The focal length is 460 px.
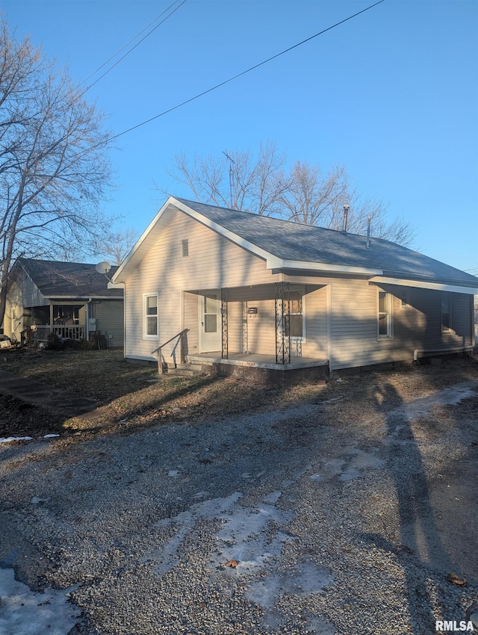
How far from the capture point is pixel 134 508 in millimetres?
4305

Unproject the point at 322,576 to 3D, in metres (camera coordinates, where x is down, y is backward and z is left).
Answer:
(1.74, -3.07, -0.56)

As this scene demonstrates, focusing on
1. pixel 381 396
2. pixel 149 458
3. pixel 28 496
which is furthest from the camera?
pixel 381 396

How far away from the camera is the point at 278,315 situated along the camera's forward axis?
41.2 feet

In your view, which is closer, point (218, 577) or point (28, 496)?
point (218, 577)

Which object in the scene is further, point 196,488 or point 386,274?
point 386,274

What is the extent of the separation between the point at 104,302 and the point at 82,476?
20.3m

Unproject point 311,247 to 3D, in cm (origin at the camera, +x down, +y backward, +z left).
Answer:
(-185, -1208, -191)

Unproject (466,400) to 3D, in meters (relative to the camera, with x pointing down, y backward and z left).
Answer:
(1.60, -8.77, -4.37)

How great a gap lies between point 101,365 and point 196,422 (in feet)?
30.2

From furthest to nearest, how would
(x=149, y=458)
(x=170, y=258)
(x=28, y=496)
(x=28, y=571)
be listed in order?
1. (x=170, y=258)
2. (x=149, y=458)
3. (x=28, y=496)
4. (x=28, y=571)

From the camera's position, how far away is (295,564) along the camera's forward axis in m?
3.23

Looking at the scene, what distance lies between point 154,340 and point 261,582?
1261 cm

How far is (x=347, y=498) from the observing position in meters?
4.39

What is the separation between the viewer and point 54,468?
5.54m

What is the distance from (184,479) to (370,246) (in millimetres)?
12954

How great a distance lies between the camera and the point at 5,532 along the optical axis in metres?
3.89

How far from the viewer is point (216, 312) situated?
1471 centimetres

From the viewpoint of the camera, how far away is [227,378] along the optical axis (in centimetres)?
1204

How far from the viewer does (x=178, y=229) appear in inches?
554

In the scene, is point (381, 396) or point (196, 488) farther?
point (381, 396)

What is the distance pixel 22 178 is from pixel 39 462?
15.6m

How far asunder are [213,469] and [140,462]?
3.20 ft
